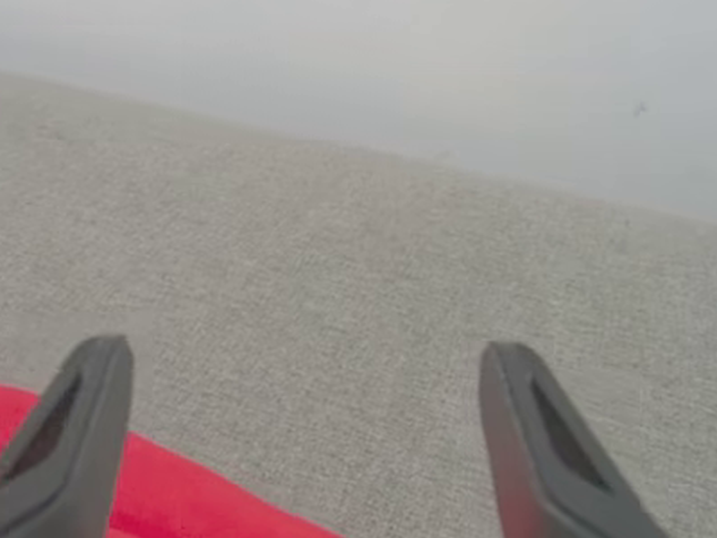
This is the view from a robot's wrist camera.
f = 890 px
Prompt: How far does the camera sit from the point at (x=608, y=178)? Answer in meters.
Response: About 0.704 m.

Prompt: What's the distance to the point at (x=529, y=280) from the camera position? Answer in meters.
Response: It's about 0.389 m away.

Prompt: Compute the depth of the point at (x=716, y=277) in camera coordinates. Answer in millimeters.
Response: It's 403 mm away.

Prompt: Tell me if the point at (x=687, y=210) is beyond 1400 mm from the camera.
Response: No.

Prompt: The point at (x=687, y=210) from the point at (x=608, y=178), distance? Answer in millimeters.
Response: Estimated: 64 mm.

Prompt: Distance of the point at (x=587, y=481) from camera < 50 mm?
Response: No.

